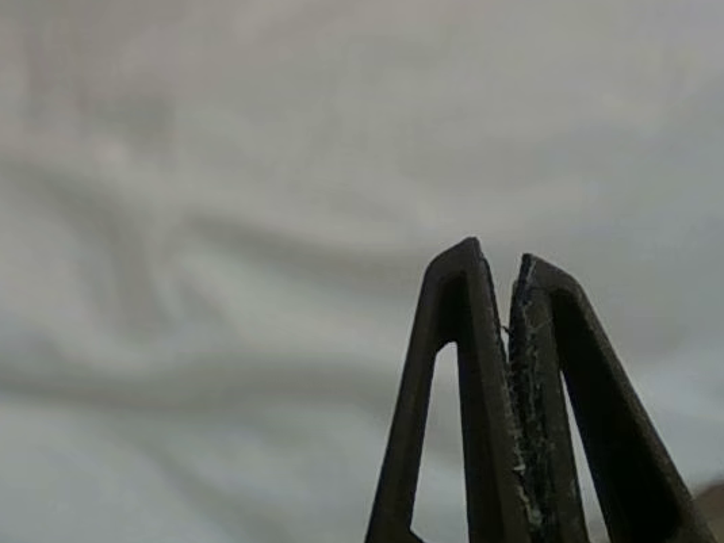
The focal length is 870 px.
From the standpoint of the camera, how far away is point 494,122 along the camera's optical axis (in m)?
0.407

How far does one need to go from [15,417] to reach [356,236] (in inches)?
6.11

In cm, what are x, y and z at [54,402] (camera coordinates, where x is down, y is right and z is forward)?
(5.4, -12.3, 36.2)

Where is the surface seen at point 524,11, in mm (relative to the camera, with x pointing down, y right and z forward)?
(-130, 83, 439)

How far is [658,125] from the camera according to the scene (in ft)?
1.317

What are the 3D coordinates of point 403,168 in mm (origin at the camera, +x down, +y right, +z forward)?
(-46, 20, 398)

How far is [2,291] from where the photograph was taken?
0.370 m

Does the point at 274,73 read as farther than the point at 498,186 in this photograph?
Yes

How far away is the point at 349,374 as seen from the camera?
368 millimetres

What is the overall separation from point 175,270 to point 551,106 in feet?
0.614

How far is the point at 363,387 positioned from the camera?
14.58 inches

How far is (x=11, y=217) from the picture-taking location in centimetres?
39.5

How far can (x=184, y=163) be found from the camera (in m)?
0.403

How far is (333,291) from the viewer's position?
377 mm

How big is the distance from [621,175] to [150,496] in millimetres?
251

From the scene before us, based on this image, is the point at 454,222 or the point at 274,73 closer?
the point at 454,222

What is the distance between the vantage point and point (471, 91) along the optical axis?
1.366ft

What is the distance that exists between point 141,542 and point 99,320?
3.60 inches

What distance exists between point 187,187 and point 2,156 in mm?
97

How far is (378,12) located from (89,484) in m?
0.266
